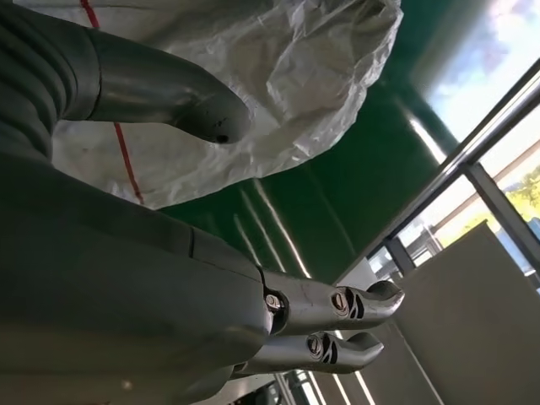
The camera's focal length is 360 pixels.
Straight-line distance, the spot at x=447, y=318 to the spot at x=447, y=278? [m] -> About 0.159 m.
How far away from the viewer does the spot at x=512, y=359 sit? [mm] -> The spot at x=512, y=359 sits about 1214 mm away.
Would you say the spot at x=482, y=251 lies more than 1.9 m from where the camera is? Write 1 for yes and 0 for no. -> 0
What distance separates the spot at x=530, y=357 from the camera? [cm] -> Its depth is about 117.3 cm.
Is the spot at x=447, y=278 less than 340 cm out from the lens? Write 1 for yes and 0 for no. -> 1
